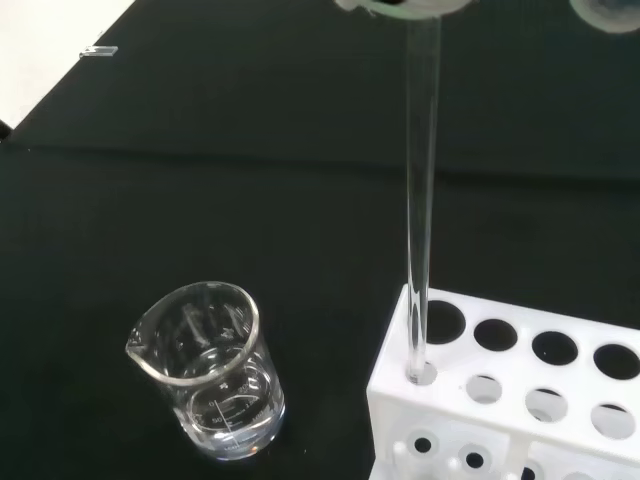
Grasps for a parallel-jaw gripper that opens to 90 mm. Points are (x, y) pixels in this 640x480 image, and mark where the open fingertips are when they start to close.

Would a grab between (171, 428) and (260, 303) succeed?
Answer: Yes

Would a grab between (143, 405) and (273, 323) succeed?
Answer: Yes

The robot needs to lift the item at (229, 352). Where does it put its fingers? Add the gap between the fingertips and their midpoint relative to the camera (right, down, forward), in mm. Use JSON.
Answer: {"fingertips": [[131, 399], [278, 325]], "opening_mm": 90, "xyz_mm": [-65, 69, 349]}

